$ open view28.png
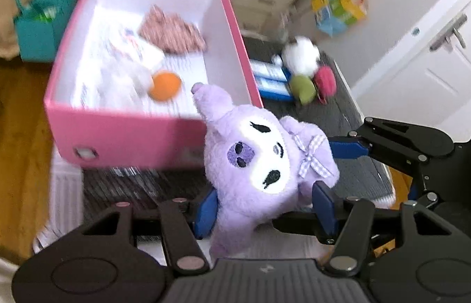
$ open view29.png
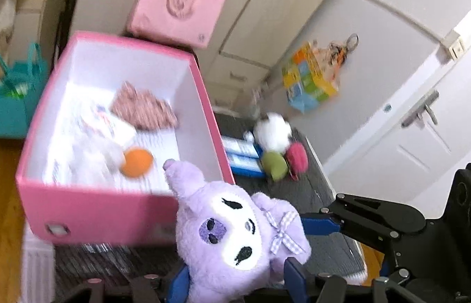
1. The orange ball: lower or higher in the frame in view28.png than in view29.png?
higher
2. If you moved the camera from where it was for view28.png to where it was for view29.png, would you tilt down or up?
up
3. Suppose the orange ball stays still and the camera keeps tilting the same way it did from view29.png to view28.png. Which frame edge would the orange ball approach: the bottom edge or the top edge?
the top edge
